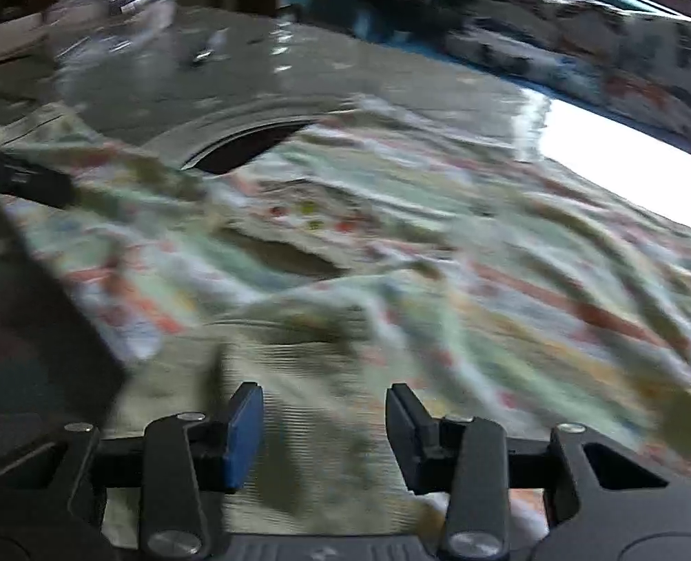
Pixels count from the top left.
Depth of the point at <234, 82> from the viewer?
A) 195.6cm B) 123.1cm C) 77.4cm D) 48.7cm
D
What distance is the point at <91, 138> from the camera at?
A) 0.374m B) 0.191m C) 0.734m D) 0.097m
A
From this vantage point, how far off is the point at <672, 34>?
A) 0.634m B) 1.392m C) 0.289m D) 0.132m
B
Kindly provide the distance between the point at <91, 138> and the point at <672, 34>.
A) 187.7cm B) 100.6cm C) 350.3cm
A
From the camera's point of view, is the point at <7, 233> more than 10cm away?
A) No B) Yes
B
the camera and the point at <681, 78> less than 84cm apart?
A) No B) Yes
A
